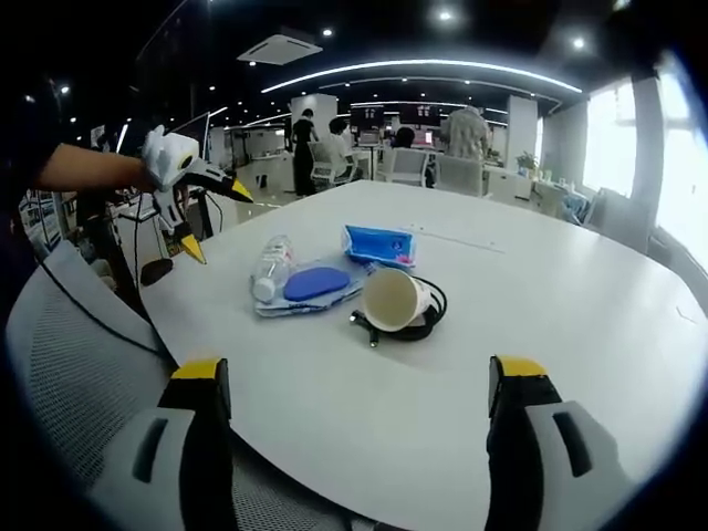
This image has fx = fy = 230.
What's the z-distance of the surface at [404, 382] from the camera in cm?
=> ~22.8cm
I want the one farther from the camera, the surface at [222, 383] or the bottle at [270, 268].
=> the bottle at [270, 268]
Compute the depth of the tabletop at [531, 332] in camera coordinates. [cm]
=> ~26.8cm
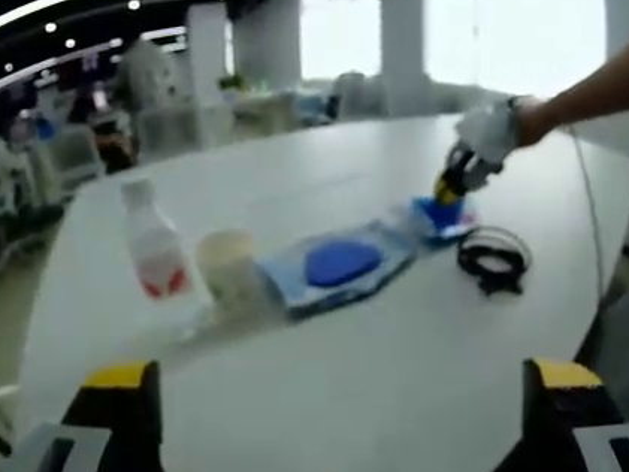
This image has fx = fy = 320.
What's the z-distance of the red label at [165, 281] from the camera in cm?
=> ~27.5cm
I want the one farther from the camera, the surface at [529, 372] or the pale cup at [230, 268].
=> the pale cup at [230, 268]
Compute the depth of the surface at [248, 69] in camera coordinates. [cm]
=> ~555.0cm
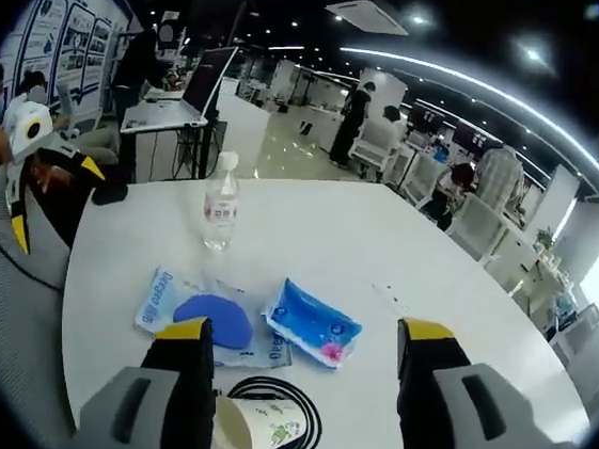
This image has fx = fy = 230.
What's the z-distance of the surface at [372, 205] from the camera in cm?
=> ~80.4cm
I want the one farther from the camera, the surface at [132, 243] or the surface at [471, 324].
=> the surface at [471, 324]
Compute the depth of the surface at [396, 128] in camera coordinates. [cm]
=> ~249.5cm
